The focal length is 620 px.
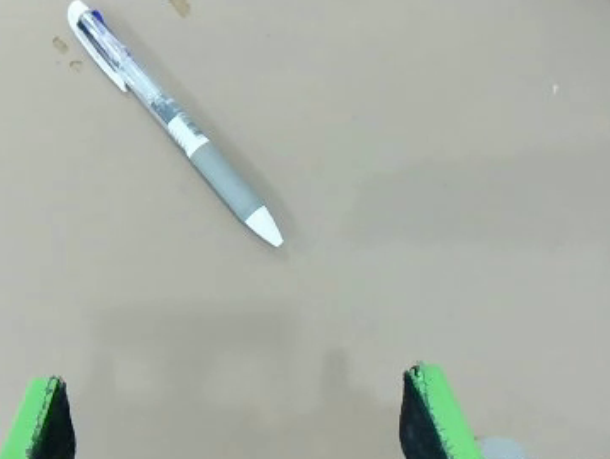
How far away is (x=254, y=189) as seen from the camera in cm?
24.5

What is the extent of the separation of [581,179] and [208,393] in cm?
17.8

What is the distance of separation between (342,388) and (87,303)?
10.9 cm

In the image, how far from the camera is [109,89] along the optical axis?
0.822ft

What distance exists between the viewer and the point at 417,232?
243 mm

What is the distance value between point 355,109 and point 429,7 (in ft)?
0.192

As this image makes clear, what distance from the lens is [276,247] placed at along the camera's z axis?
0.795 feet

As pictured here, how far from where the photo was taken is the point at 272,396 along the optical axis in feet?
0.774

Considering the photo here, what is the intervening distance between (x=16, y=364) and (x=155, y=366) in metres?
0.062

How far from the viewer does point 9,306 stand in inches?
9.43

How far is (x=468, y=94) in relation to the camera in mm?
250

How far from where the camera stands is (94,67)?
25.2 cm

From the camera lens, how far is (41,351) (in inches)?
9.35

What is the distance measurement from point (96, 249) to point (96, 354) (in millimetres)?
44

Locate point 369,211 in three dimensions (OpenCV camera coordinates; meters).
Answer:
(0.026, -0.007, 0.244)

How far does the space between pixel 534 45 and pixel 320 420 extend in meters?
0.183

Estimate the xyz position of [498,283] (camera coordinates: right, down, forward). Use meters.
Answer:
(0.079, 0.021, 0.241)

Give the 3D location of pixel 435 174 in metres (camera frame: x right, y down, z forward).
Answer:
(0.053, -0.022, 0.246)
